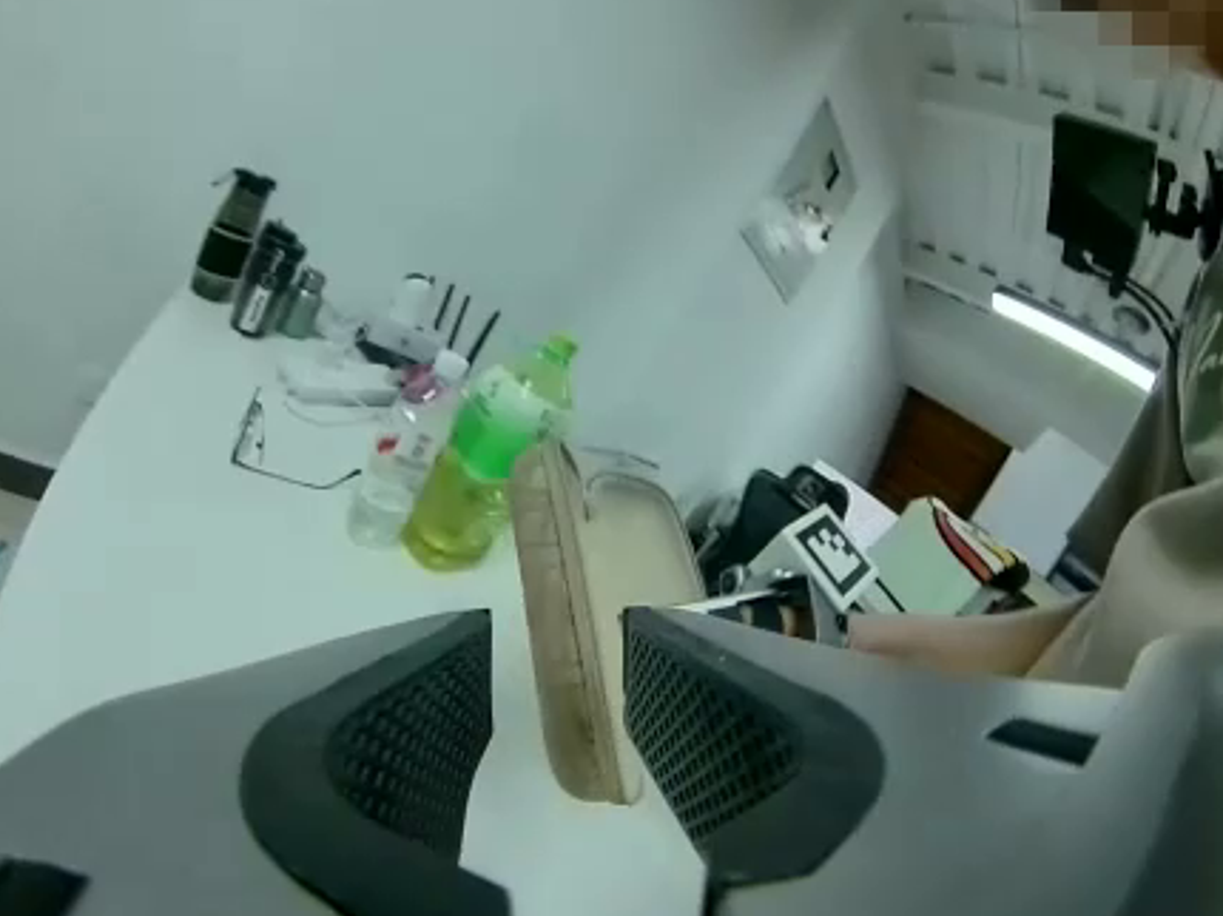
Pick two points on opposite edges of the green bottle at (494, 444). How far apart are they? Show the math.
Real span ≈ 29.7 cm
Edge pixels: (421, 563), (562, 335)
Span in pixels = sqrt((562 - 421)^2 + (563 - 335)^2) = 268 px
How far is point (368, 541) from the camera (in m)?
0.436
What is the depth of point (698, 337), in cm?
135.2
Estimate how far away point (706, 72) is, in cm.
108.0
